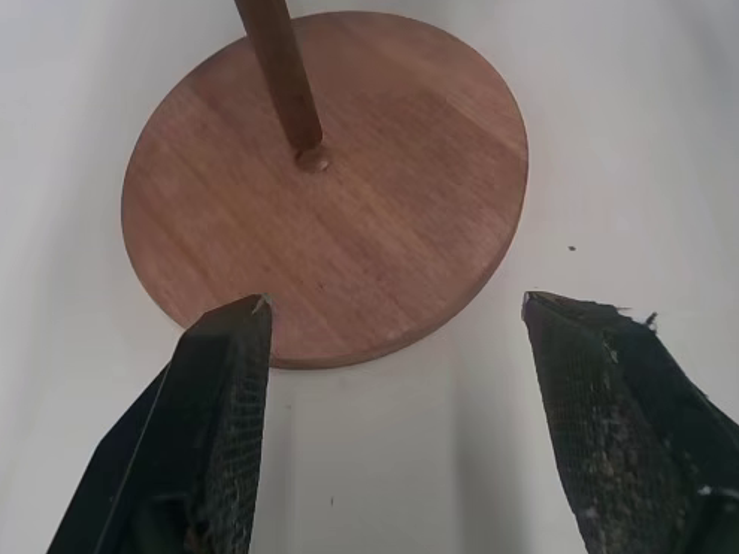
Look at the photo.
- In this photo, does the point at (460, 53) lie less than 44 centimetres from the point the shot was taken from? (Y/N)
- Y.
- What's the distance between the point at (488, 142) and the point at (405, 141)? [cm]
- Estimated: 2.7 centimetres.
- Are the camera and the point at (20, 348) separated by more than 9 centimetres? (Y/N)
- Y.
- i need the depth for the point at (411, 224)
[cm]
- Estimated at 18.1 centimetres.
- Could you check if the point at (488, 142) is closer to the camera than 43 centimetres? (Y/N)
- Y.
